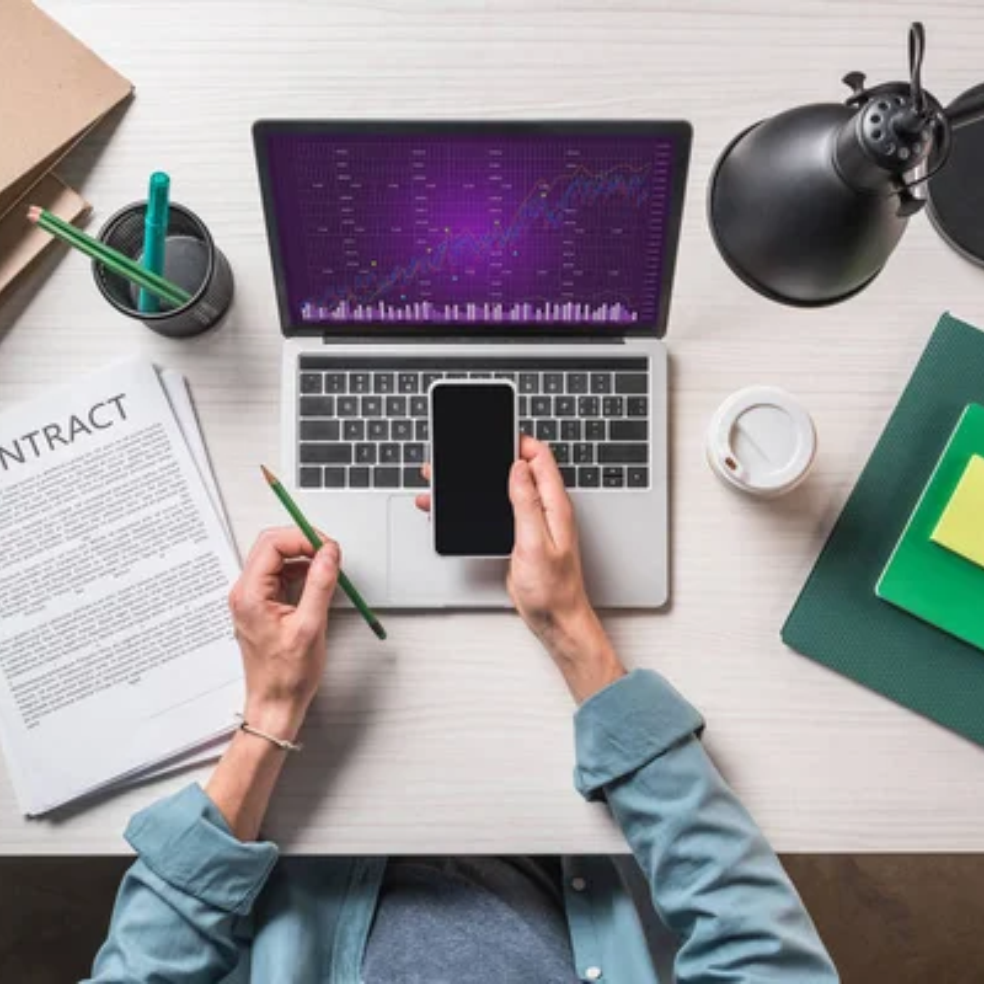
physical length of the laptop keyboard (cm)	28
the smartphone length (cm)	13
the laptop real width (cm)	31
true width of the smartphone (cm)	6
